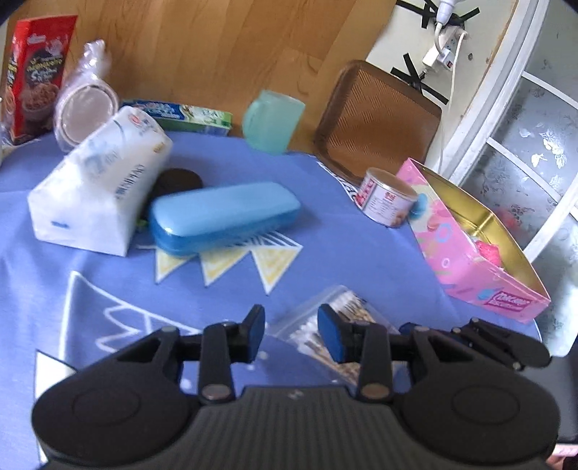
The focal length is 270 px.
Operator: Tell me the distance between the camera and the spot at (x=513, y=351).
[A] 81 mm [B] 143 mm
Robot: [B]
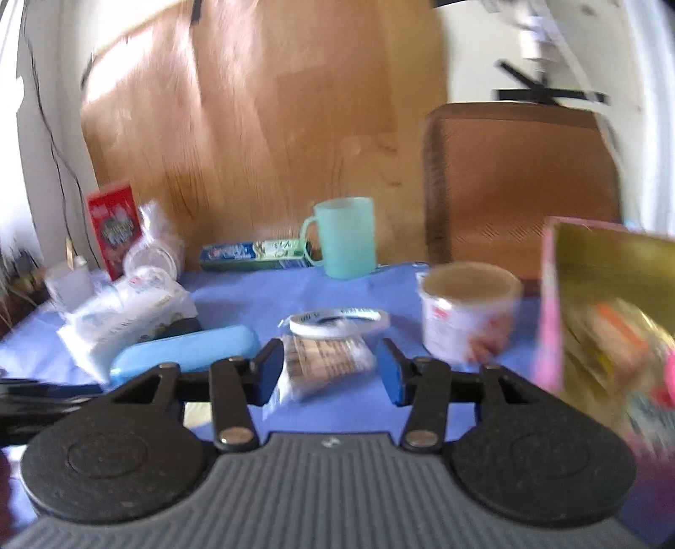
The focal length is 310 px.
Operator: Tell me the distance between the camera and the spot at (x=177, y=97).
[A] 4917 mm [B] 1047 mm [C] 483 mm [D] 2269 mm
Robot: [C]
